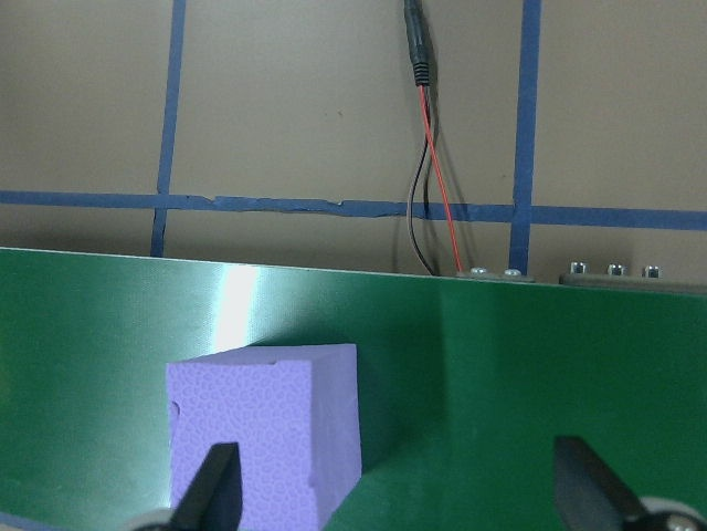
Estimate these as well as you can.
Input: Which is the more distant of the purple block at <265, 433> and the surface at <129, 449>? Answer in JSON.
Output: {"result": "surface at <129, 449>"}
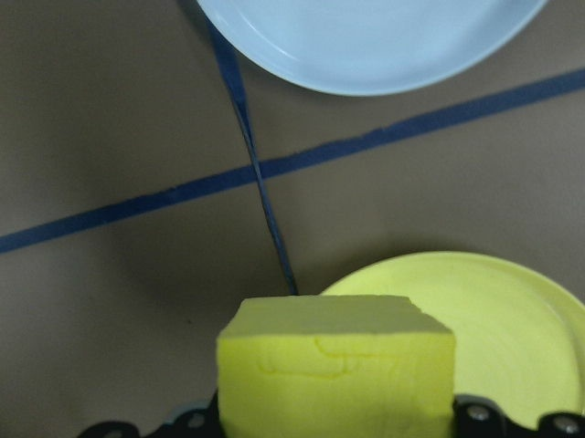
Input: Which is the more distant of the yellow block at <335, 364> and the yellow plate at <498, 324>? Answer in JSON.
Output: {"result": "yellow plate"}
